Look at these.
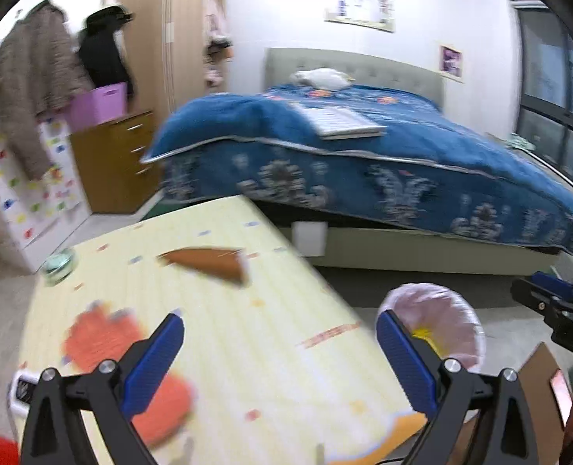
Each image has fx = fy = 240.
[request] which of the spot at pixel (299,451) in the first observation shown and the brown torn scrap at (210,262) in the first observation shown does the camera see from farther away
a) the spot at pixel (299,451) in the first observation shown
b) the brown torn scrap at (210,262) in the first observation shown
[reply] b) the brown torn scrap at (210,262) in the first observation shown
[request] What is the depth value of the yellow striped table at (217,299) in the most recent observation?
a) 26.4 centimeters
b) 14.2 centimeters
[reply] a) 26.4 centimeters
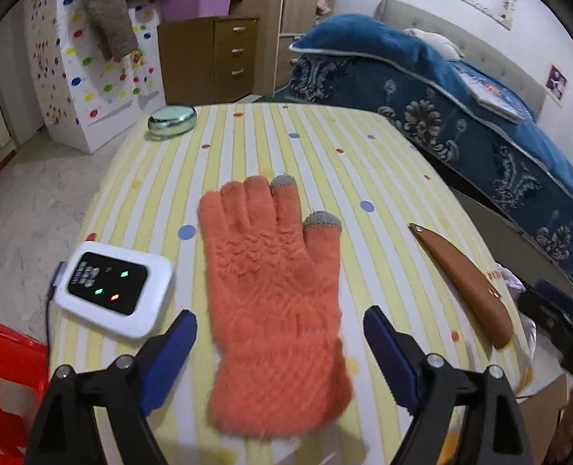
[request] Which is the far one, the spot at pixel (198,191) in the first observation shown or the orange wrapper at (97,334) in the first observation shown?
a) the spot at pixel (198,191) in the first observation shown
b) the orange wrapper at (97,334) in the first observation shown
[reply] a) the spot at pixel (198,191) in the first observation shown
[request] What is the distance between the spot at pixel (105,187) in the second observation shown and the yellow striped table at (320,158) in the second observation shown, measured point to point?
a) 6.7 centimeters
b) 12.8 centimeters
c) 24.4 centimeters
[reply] c) 24.4 centimeters
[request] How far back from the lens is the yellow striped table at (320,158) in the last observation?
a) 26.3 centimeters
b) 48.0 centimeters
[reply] a) 26.3 centimeters
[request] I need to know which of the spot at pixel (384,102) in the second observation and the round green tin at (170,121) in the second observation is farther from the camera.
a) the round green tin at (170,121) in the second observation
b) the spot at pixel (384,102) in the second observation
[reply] b) the spot at pixel (384,102) in the second observation
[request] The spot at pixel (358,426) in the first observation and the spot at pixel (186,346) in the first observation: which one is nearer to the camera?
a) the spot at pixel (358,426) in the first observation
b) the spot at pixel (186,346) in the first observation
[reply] a) the spot at pixel (358,426) in the first observation
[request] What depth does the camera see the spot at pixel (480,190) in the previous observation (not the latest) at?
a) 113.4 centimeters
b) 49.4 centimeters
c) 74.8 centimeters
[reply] b) 49.4 centimeters
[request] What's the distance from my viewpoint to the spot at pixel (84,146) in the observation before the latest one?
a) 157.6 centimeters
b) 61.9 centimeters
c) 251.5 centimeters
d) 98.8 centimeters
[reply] d) 98.8 centimeters
